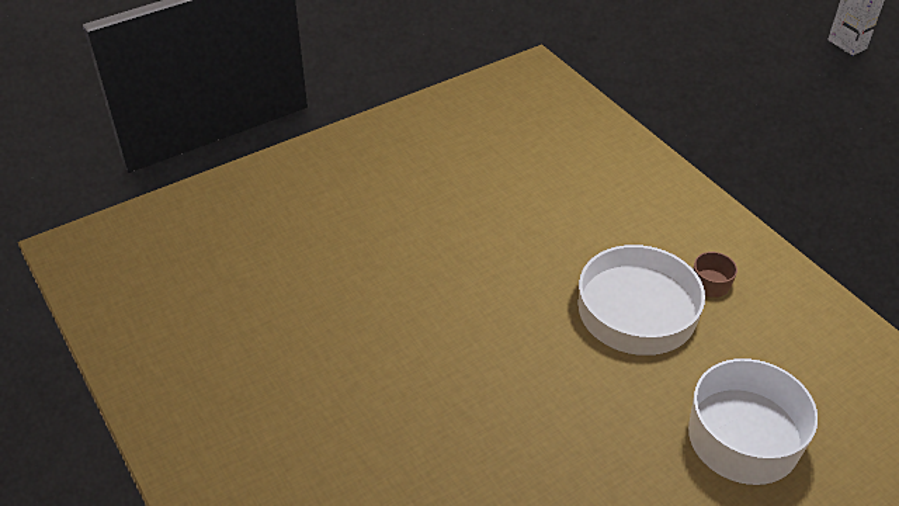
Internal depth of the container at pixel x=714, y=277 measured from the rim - 27 mm
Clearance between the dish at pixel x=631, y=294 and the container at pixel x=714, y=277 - 6 mm
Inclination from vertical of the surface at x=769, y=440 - 90°
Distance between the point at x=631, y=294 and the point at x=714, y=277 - 107 mm
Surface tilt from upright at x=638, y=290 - 90°
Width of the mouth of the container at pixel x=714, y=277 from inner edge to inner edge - 46 mm
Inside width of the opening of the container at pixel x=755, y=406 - 116 mm
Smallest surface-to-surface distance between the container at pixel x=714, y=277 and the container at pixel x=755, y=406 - 132 mm
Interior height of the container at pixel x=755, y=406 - 46 mm
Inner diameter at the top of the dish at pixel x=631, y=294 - 135 mm
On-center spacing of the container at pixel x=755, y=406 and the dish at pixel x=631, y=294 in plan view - 196 mm
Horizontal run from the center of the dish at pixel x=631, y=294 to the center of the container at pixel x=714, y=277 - 101 mm
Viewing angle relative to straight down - 45°
